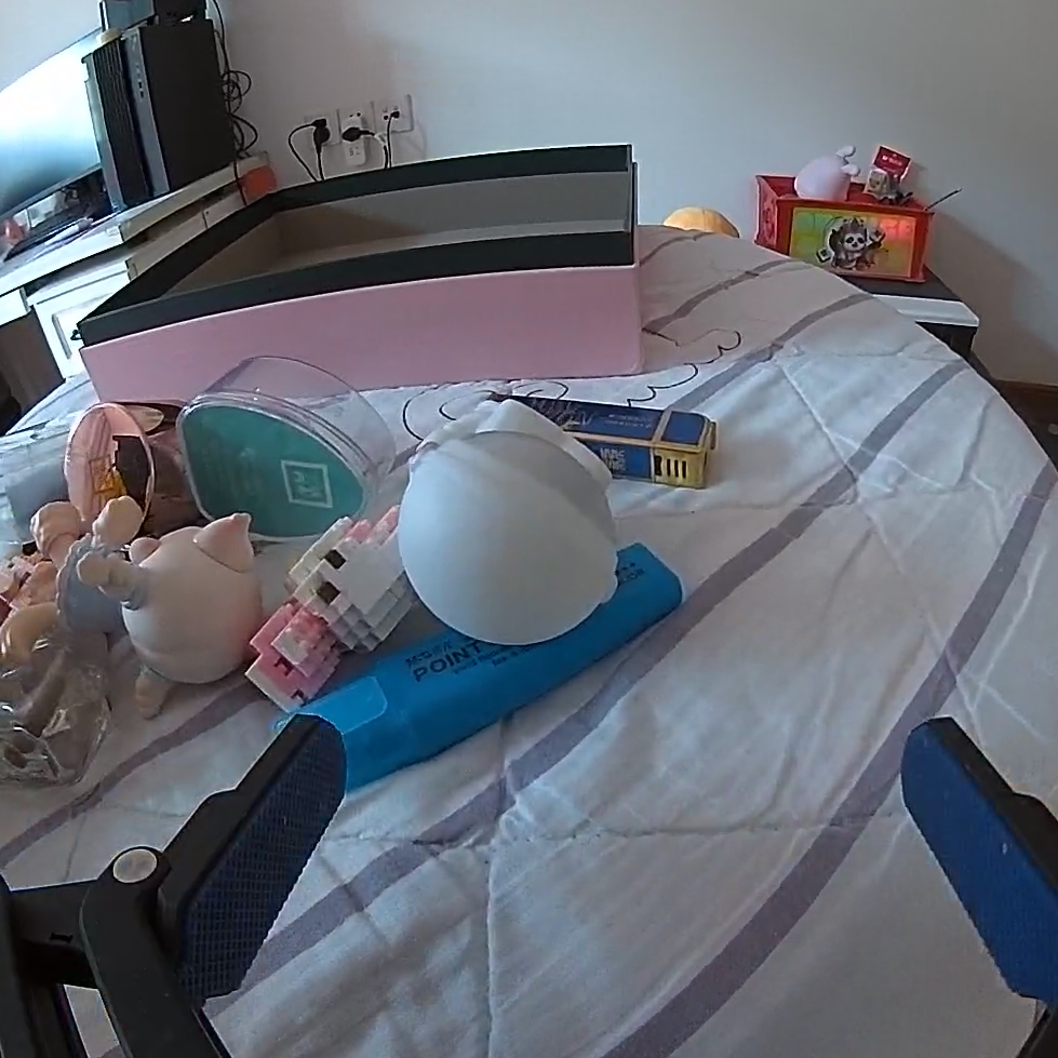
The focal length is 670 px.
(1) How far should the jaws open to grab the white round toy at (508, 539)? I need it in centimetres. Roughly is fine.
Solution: 4 cm.
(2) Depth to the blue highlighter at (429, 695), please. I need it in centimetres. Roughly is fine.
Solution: 14 cm.
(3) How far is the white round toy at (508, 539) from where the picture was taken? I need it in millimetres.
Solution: 126 mm.
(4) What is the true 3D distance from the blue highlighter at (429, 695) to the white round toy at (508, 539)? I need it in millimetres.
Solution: 39 mm.
